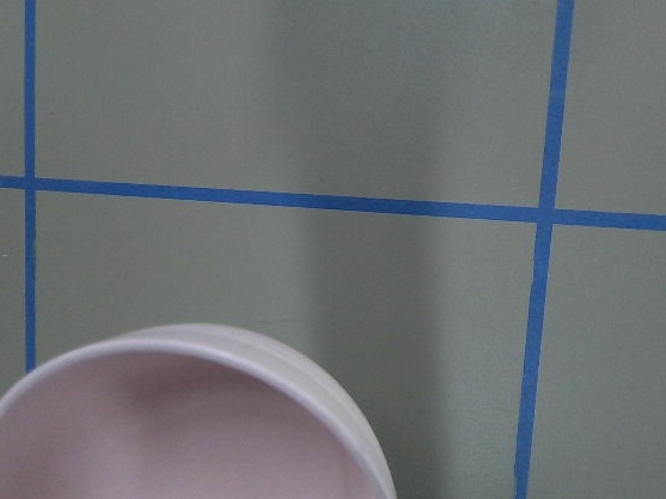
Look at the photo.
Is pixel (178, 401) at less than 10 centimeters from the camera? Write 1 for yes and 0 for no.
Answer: 0
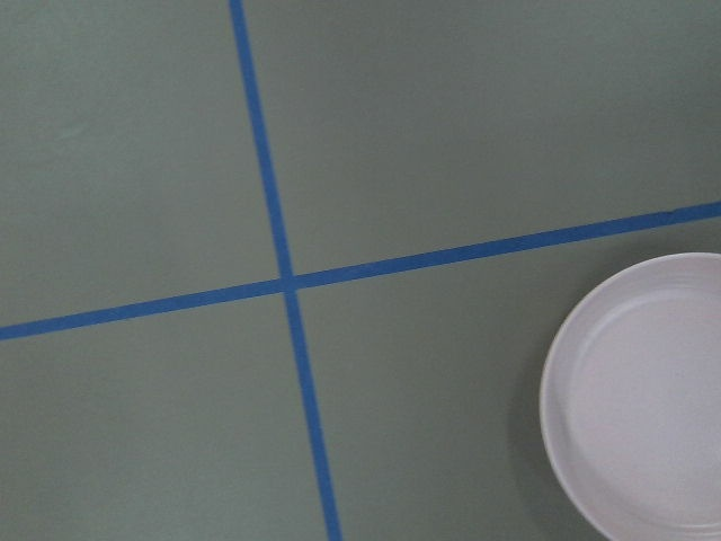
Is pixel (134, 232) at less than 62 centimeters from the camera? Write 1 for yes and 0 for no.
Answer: 1
